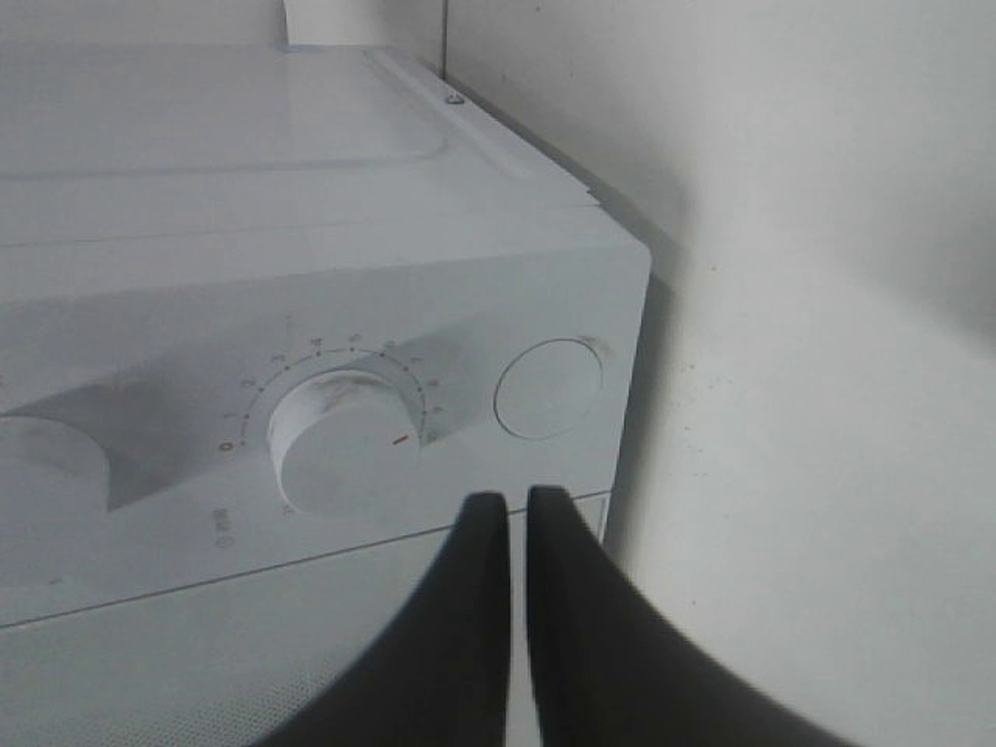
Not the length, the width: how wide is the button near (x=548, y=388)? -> roughly 3.4 cm
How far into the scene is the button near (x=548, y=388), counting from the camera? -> 22.4 cm or so.
